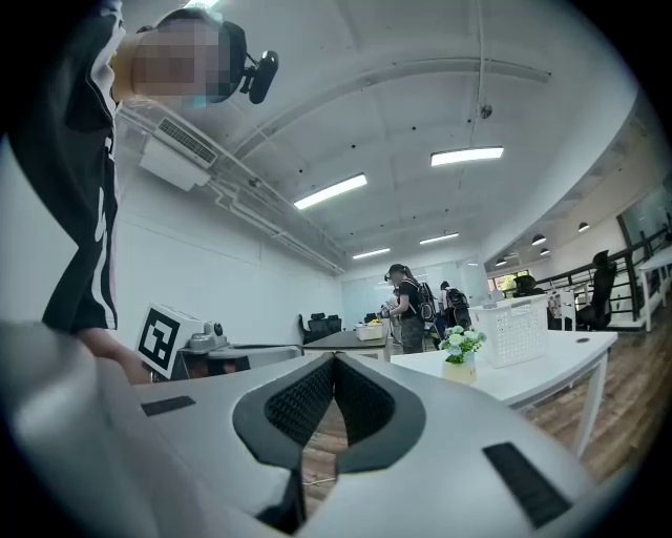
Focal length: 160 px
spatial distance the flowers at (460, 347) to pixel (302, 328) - 3.77 m
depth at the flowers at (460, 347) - 0.35 m
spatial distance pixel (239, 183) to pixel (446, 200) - 4.98 m
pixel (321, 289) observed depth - 5.19 m
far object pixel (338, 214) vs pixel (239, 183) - pixel (338, 214)
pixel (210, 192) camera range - 2.16 m
